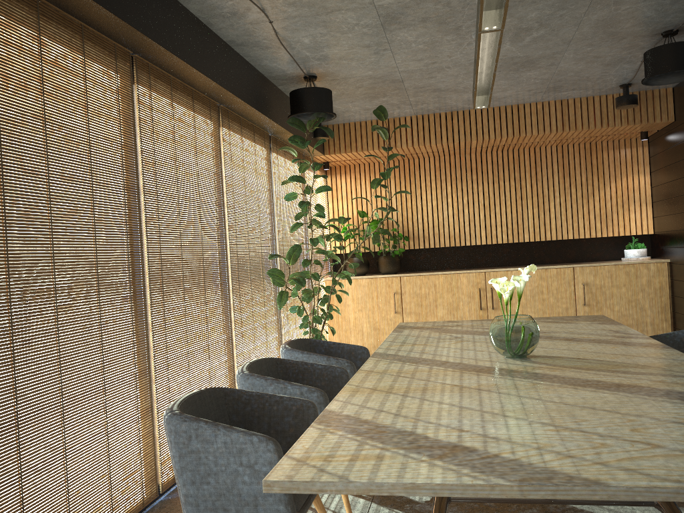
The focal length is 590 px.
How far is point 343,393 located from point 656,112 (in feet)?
22.1

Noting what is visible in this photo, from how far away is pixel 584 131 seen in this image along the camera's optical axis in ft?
26.1

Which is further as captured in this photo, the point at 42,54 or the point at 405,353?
the point at 405,353

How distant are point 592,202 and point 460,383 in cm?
688

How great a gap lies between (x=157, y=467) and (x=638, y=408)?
10.3 ft

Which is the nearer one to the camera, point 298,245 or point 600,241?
point 298,245

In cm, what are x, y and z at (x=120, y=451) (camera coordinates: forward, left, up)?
(364, 136, -120)

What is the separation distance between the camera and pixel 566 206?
915cm

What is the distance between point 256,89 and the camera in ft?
19.0

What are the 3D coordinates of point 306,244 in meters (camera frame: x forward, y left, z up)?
(8.26, 0.49, 0.16)

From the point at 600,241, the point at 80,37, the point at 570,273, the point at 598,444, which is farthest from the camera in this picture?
the point at 600,241

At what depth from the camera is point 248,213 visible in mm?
6065

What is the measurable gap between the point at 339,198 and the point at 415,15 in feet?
16.5

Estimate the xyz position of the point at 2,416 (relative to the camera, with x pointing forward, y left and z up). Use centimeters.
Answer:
(274, 157, -74)

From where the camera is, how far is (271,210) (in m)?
6.81

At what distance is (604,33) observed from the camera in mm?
5452

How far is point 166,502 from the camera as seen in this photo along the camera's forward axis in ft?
13.2

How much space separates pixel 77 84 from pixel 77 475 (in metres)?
2.21

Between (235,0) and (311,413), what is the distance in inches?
118

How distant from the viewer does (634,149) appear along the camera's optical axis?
8.76 meters

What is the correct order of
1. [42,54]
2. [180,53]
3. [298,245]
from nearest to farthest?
[42,54]
[180,53]
[298,245]

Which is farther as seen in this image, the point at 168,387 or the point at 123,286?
the point at 168,387

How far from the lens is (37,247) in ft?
9.95
